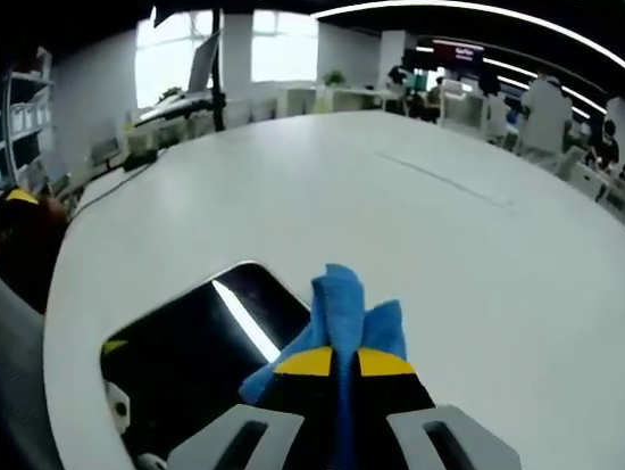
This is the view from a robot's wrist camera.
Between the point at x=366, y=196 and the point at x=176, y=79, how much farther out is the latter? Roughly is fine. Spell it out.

Two hundred eighty centimetres.

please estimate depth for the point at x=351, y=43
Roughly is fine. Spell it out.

Four hundred sixty-five centimetres.

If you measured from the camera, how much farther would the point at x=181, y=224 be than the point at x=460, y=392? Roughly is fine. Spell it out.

Fourteen centimetres.

